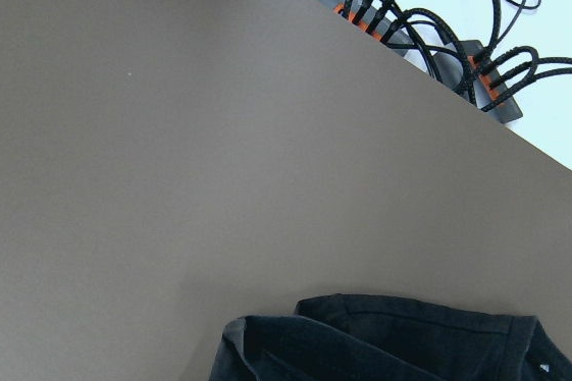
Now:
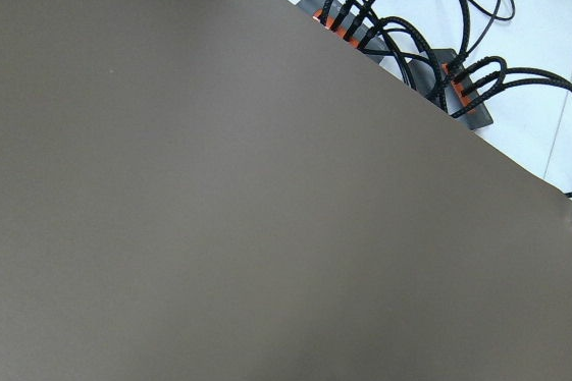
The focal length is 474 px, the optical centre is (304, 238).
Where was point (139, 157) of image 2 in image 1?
[161, 164]
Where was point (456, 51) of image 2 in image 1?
[483, 42]
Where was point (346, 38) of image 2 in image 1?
[368, 32]
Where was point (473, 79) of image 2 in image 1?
[501, 71]
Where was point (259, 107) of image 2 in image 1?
[282, 108]
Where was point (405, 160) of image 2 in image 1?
[434, 158]
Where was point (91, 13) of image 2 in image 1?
[108, 17]
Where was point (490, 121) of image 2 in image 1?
[520, 114]
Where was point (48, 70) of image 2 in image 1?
[66, 77]
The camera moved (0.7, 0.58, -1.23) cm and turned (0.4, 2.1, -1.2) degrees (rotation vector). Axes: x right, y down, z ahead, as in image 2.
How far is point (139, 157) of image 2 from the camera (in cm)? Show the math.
Match in image 1: (161, 164)
Lens distortion: small
With the camera's turn undone = (161, 164) rotated by (-0.4, -2.1, 1.2) degrees = (144, 163)
Shift in y = 163 - 157 = 6 px, too small to triangulate
Depth by eye ≈ 29.6 cm
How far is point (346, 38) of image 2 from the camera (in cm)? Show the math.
Match in image 1: (368, 32)
Lens distortion: small
With the camera's turn undone = (368, 32) rotated by (-0.4, -2.1, 1.2) degrees = (354, 38)
Shift in x = 354 - 346 = 8 px, too small to triangulate
Depth by eye ≈ 42.8 cm
